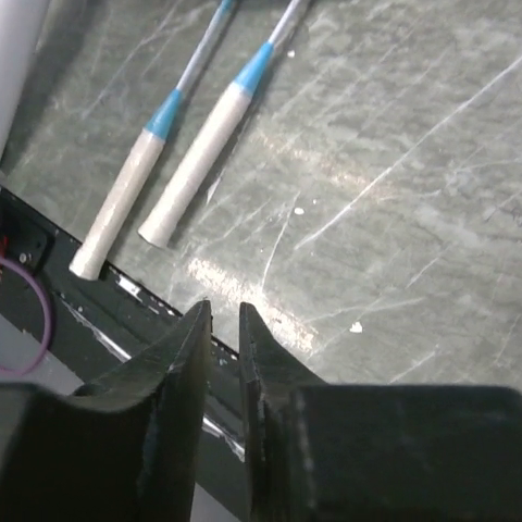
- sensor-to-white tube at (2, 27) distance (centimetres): 42.6
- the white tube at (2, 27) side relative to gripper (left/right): left
